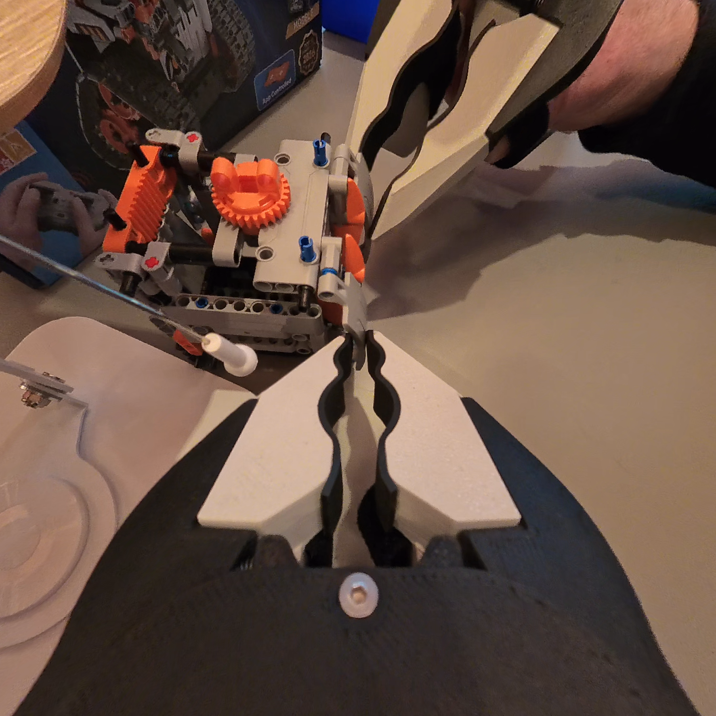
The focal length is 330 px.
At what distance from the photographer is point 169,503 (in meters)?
0.066

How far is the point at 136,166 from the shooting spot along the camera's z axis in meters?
0.140

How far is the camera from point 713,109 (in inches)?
7.74

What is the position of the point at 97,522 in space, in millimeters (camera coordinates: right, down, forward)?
(-132, 84, 164)

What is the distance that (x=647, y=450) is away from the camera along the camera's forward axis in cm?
19.5

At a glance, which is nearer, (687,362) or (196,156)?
(196,156)

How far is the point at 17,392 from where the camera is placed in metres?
0.192

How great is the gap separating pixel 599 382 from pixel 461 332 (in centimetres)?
9.5

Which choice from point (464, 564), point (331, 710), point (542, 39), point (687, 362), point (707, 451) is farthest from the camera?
point (687, 362)

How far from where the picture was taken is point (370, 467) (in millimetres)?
186

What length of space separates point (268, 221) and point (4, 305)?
0.714ft

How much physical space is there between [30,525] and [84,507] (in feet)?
0.077

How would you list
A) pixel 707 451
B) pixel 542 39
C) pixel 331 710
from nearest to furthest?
1. pixel 331 710
2. pixel 542 39
3. pixel 707 451

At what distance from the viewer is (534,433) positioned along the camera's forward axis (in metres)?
0.197

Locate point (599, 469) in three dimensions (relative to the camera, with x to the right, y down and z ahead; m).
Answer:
(0.144, 0.066, 0.190)

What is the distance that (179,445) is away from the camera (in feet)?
0.605

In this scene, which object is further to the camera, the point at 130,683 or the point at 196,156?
the point at 196,156

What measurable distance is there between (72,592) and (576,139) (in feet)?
1.577

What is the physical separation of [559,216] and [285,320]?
9.90 inches

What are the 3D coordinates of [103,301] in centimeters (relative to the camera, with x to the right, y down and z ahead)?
(-17.0, -3.8, 22.2)

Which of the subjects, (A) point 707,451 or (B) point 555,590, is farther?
(A) point 707,451

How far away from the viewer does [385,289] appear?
0.764ft

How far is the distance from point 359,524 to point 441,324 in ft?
0.448
